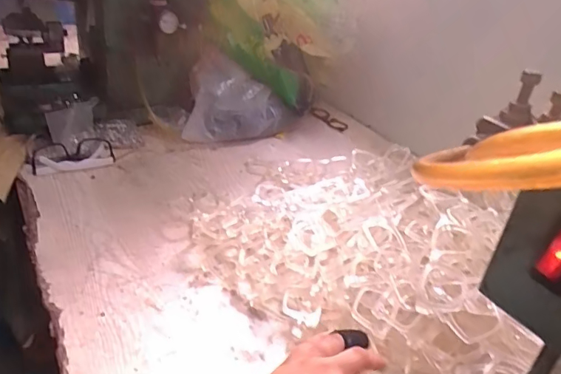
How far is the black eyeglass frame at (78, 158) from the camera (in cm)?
87.8
